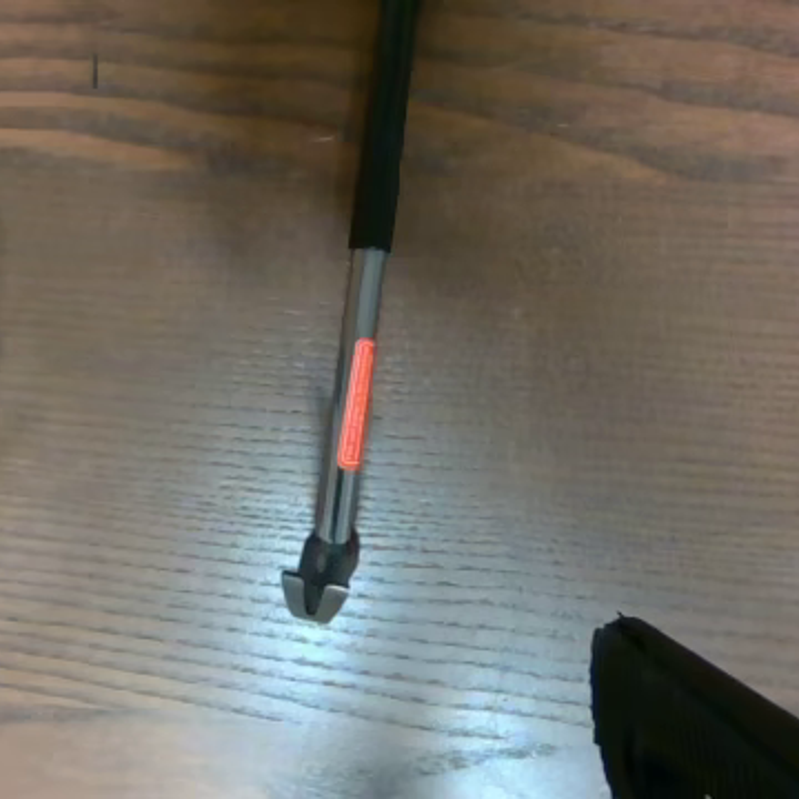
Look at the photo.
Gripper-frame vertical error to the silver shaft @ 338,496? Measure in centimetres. 3.8 cm down.
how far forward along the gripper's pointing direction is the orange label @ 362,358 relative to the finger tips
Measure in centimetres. 11.2 cm.
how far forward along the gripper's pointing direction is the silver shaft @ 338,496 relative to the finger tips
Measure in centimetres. 9.5 cm.
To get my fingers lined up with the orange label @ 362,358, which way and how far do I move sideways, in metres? 0.016 m to the right.
